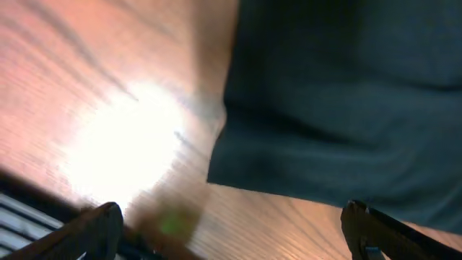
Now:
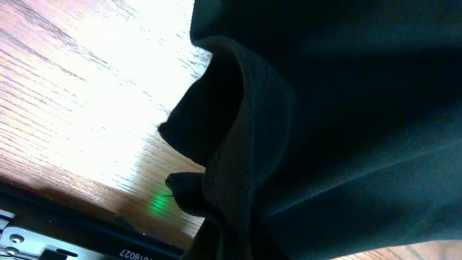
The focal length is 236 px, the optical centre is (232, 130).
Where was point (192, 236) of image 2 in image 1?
[194, 252]
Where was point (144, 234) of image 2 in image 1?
[154, 251]
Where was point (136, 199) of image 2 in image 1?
[155, 216]
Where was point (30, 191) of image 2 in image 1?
[73, 211]
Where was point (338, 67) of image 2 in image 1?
[285, 117]
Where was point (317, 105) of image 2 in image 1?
[277, 139]
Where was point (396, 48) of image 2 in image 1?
[313, 107]
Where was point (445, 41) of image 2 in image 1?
[336, 103]
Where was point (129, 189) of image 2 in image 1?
[151, 206]
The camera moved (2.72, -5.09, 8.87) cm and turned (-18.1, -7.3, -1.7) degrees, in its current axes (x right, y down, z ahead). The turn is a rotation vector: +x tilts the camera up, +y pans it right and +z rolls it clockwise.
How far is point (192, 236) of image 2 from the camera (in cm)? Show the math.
Match in image 1: (194, 252)
Lens distortion: small
Corrected for the turn = (194, 252) rotated by (18.1, 7.3, 1.7) degrees = (225, 167)
Disparity in y = 167 - 236 = -69 px
Pixels from centre = 167 - 130 = 37 px
Depth = (focal length · move down - pixels from centre · move ahead) / disparity = (236 · (-5.09) - 37 · 8.87) / (-69) = (-1201.24 - 328.19) / (-69) = -1529.43 / (-69) = 22.2 cm
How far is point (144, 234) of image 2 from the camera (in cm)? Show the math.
Match in image 1: (154, 251)
Lens distortion: small
Corrected for the turn = (154, 251) rotated by (18.1, 7.3, 1.7) degrees = (190, 164)
Disparity in y = 164 - 234 = -70 px
Pixels from centre = 164 - 130 = 34 px
Depth = (focal length · move down - pixels from centre · move ahead) / disparity = (236 · (-5.09) - 34 · 8.87) / (-70) = (-1201.24 - 301.58) / (-70) = -1502.82 / (-70) = 21.5 cm
